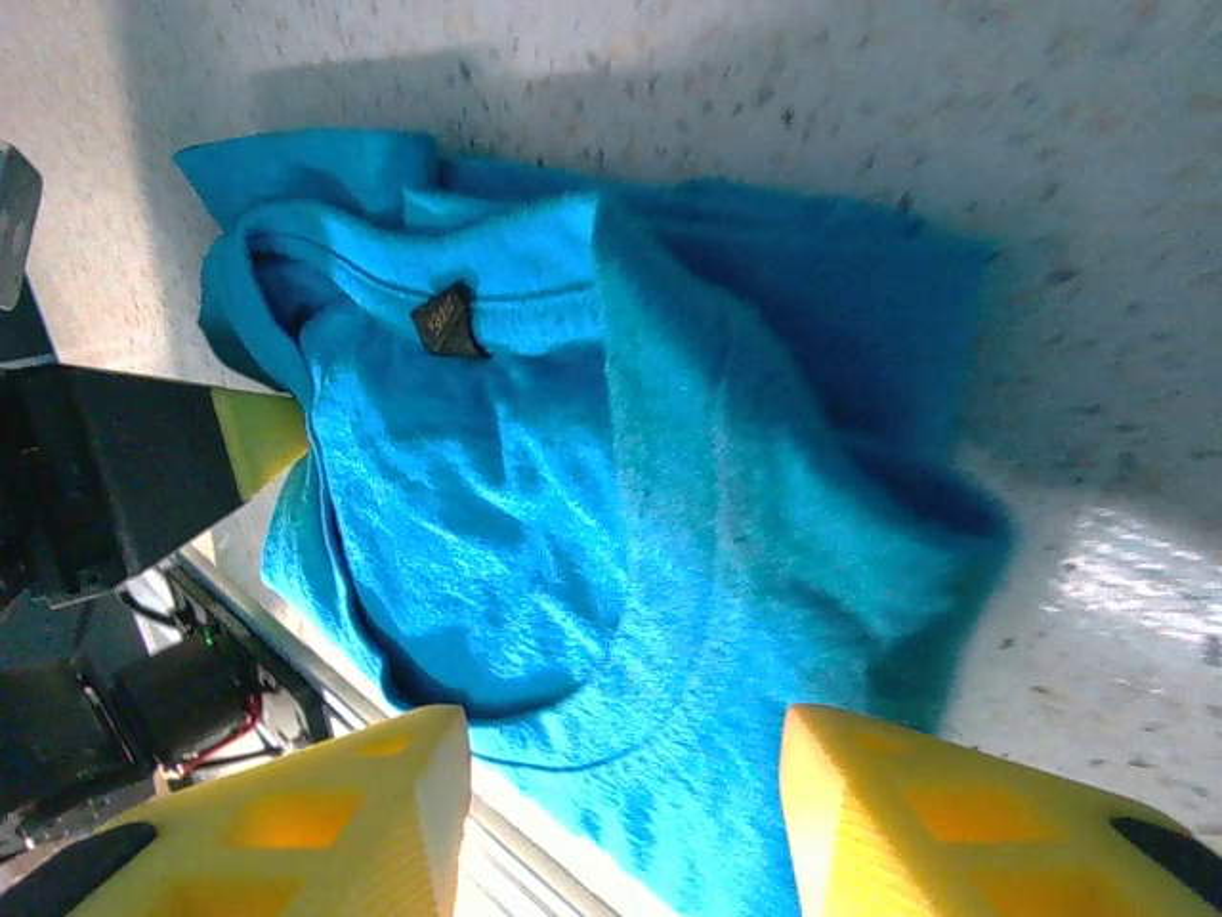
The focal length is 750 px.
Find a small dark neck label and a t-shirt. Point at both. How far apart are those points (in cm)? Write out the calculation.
Small dark neck label: at (453, 321), depth ≈ 15.0 cm
T-shirt: at (573, 497), depth ≈ 14.2 cm
Offset in the image plane ≈ 4.3 cm
Depth offset = 15.0 − 14.2 = 0.8 cm
Distance = √(offset in the image plane² + depth offset²) = √(4.3² + 0.8²) = 4.4 cm
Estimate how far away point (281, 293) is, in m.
0.200
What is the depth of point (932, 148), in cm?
10.6
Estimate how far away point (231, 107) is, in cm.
24.3
